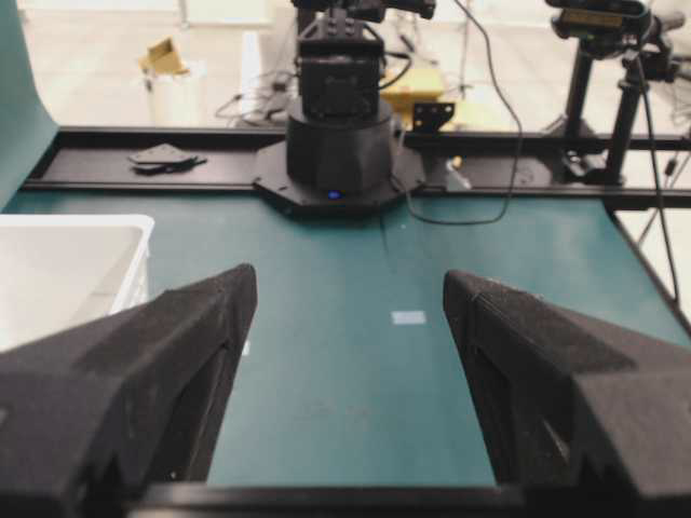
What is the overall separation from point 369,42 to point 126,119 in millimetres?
2214

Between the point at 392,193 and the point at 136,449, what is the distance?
69.6 centimetres

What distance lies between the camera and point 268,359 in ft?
1.87

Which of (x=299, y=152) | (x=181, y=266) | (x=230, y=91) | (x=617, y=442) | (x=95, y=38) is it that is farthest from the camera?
(x=95, y=38)

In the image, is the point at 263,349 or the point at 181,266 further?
the point at 181,266

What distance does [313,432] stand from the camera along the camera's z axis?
0.51m

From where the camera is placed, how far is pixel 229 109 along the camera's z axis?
8.754ft

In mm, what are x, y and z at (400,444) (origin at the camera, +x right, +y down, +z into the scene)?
(48, 137, 498)

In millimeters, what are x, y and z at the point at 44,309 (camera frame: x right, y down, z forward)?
(-232, 44, 551)

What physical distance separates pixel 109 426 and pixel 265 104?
259.9 cm

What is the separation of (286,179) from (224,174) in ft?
0.33

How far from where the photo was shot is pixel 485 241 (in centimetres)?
73.6

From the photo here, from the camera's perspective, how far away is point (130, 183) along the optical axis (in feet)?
2.68

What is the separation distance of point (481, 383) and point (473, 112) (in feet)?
7.13

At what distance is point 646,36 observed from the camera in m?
0.60

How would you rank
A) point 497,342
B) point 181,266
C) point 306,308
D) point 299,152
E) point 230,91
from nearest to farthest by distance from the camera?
point 497,342, point 306,308, point 181,266, point 299,152, point 230,91

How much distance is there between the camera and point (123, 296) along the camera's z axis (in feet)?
1.41

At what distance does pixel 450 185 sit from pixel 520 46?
3.23m

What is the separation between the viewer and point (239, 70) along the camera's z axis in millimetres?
3165

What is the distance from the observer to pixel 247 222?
75.5 cm

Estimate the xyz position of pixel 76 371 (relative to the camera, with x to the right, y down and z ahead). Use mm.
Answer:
(-37, 17, 98)

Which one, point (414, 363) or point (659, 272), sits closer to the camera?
point (414, 363)

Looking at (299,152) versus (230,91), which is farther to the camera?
(230,91)
